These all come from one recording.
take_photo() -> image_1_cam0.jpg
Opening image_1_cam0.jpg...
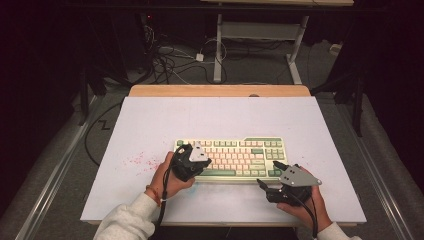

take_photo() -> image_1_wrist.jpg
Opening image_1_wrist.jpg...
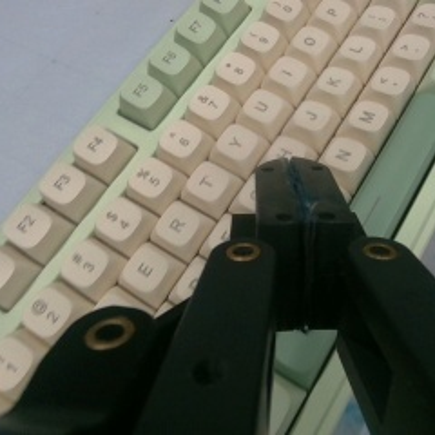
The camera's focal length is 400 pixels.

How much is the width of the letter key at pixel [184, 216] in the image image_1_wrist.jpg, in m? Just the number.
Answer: 0.017
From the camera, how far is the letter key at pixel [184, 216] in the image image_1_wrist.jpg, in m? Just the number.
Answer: 0.140
